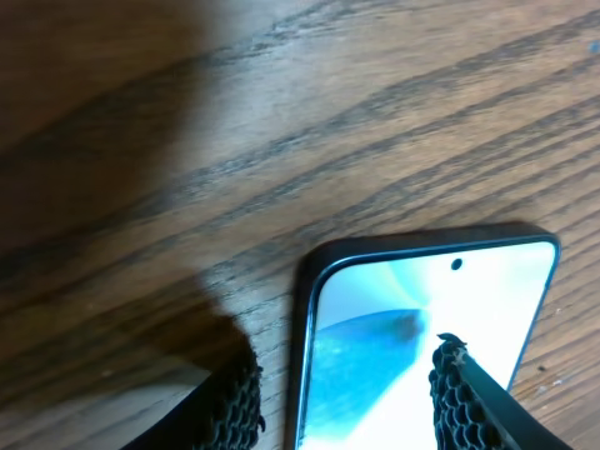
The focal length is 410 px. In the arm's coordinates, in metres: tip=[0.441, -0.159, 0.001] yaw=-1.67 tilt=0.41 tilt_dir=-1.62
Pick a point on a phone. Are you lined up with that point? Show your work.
Phone: at (395, 289)
Spot straight below the gripper: (325, 363)
Offset right in the image ≈ 0.016 m
Offset up in the image ≈ 0.018 m
Image right, in the arm's axes = (cos(yaw), sin(yaw)) = (cos(-1.67), sin(-1.67)) = (-0.099, -0.995)
Image up, in the arm's axes = (-sin(yaw), cos(yaw)) = (0.995, -0.099)
Move = offset right × image right + offset up × image up = 0.016 × (-0.099, -0.995) + 0.018 × (0.995, -0.099) = (0.016, -0.018) m
Goal = tip + move = (0.441, -0.159) + (0.016, -0.018) = (0.457, -0.177) m
Length of the move = √(0.016² + (-0.018)²) = 0.024 m
Lined up (within 0.02 m)? 0.024 ≥ 0.02, so no
